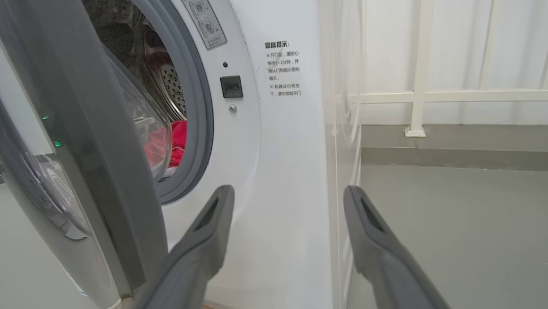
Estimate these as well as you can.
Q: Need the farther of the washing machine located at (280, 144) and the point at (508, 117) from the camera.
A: the point at (508, 117)
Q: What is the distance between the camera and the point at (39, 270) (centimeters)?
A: 73.7 centimeters
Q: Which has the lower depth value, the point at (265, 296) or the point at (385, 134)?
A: the point at (265, 296)
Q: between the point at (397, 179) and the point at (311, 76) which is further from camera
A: the point at (397, 179)
